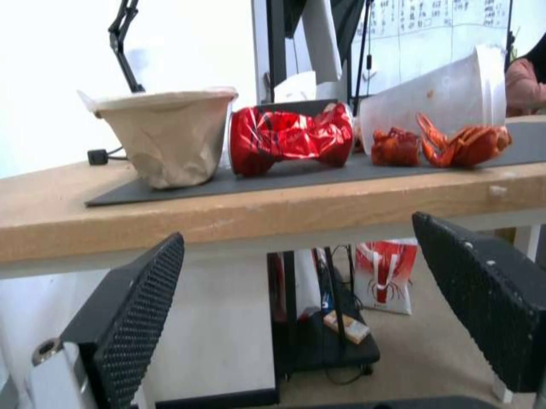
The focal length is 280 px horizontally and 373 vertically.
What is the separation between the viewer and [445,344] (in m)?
1.249

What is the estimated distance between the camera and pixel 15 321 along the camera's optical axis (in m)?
0.959

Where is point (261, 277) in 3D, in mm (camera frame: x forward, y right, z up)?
(957, -42, -173)

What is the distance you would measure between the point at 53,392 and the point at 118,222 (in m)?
0.177

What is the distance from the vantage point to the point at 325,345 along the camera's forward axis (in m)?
1.176

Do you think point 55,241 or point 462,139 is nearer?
point 55,241

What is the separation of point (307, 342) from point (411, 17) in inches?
94.74

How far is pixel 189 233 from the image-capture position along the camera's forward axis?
8.74 inches

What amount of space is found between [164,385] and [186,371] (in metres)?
0.095

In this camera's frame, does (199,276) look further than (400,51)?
No

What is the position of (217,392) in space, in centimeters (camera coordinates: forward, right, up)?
(104.1, -21.1, -51.3)

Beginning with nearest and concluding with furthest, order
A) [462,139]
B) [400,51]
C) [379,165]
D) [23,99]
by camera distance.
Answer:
1. [462,139]
2. [379,165]
3. [23,99]
4. [400,51]

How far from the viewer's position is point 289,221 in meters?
0.222

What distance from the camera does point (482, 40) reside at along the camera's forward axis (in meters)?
2.522

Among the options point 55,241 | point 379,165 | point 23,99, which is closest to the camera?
point 55,241

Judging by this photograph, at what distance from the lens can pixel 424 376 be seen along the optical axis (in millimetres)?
1104

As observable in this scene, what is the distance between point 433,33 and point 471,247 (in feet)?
9.961

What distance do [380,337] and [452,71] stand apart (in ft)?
3.934

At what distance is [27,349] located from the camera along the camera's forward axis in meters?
0.980

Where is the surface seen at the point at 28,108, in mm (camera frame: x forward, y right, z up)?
(833, -746, 235)

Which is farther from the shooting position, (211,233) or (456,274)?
(211,233)

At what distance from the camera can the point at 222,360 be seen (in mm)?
1016

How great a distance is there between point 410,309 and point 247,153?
4.709 ft
